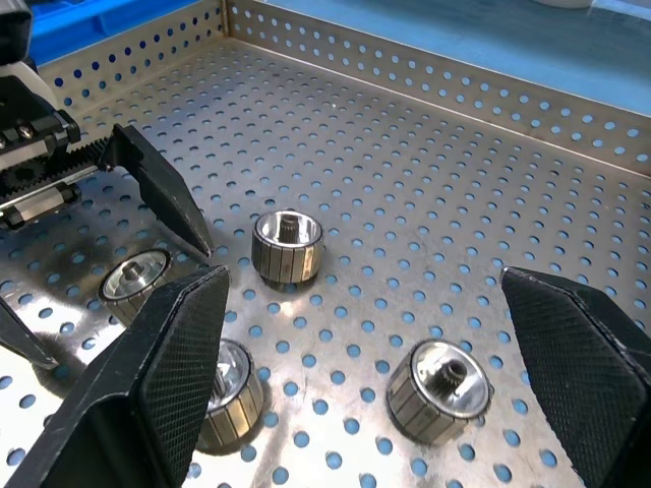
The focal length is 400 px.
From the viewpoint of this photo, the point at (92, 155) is two hundred three millimetres away.
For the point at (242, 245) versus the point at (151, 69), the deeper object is the point at (151, 69).
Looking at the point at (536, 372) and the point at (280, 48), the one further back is the point at (280, 48).
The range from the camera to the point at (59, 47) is two hundred sixty-six millimetres.
